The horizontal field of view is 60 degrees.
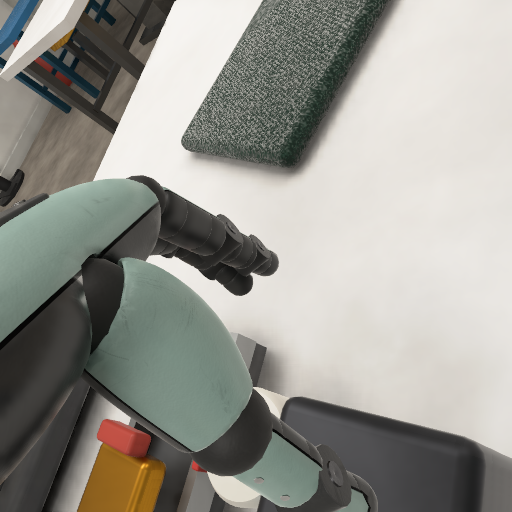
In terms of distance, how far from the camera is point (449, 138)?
1.289 feet

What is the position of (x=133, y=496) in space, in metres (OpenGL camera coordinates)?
(-0.093, -0.183, -0.335)

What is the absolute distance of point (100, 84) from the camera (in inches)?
158.01

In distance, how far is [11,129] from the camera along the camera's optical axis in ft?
15.08

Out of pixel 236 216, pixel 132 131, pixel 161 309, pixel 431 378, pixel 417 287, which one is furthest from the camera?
pixel 132 131

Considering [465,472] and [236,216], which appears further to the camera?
[236,216]

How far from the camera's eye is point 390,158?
426 millimetres

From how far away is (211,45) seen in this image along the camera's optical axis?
810mm

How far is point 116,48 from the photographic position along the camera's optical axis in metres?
2.20

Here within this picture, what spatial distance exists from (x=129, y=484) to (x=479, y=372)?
0.27 m

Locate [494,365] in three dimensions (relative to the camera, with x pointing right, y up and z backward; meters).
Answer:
(0.159, -0.073, -0.294)

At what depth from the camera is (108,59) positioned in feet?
12.27

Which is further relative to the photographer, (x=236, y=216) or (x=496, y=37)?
(x=236, y=216)

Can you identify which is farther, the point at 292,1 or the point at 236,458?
the point at 292,1

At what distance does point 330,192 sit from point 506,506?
0.33 meters

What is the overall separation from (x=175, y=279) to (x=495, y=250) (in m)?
0.31

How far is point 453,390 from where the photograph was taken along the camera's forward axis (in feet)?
0.99

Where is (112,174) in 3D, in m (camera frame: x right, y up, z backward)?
(-0.276, 0.157, -0.848)

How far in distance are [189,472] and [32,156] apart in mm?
4808

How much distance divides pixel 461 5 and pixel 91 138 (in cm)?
350.4

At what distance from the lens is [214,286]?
20.17 inches

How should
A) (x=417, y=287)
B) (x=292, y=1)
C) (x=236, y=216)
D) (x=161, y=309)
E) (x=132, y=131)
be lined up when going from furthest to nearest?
1. (x=132, y=131)
2. (x=292, y=1)
3. (x=236, y=216)
4. (x=417, y=287)
5. (x=161, y=309)

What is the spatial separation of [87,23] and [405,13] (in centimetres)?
203.5
